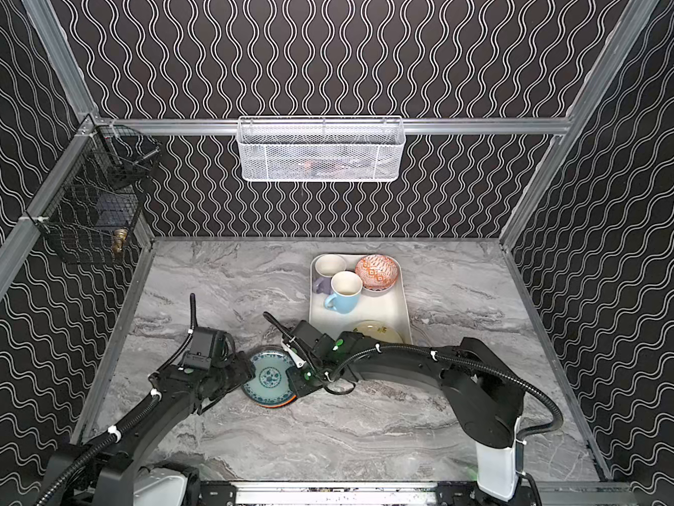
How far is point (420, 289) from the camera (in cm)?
110.5
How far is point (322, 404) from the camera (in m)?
0.892
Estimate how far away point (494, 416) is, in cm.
49.2
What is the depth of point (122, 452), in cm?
45.0
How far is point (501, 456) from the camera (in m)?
0.550
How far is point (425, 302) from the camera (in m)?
1.078
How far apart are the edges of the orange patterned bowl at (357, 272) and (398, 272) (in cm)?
11.4
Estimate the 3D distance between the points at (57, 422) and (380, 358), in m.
0.728
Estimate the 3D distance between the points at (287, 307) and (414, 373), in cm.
56.6
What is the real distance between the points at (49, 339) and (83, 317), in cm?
12.5
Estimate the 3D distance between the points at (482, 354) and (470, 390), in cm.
5.9
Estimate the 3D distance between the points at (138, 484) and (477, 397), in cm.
49.8
